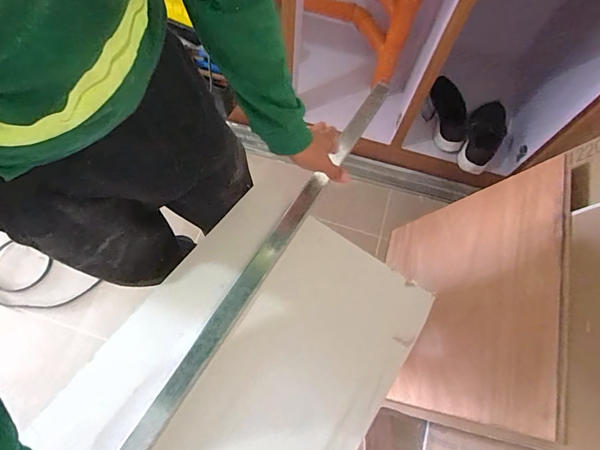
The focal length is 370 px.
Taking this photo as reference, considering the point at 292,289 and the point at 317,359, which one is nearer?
the point at 317,359

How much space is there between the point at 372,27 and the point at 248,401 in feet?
3.716

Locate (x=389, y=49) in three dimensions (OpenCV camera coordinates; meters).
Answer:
(0.274, -0.540, 1.166)

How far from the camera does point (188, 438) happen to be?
0.518 meters

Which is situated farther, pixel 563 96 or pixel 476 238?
pixel 563 96

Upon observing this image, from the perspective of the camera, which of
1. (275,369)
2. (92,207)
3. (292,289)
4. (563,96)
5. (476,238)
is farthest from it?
(563,96)

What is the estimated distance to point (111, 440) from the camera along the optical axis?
510mm

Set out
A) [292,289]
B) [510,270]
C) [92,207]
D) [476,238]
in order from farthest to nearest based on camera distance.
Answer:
[476,238] > [510,270] > [292,289] > [92,207]

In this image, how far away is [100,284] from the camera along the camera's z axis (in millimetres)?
1160

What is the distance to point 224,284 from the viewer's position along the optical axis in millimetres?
634

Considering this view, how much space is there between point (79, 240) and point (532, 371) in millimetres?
745

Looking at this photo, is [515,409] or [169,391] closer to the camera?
[169,391]

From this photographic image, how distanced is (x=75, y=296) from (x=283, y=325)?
0.853 meters

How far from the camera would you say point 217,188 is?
0.638 m

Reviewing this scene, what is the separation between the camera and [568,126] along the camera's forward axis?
104.4 cm

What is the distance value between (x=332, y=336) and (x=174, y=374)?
25.4 cm

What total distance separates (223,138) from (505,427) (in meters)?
0.659

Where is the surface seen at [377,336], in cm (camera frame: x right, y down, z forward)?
(12.5, 18.2, 62.2)

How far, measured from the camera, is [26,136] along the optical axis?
31.8 centimetres

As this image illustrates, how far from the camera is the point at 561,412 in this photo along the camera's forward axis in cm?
56.9

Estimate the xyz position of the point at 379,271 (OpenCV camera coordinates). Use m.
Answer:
(0.138, 0.081, 0.664)

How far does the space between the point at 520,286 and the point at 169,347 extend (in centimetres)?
64.3

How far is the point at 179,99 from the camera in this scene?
51.9cm
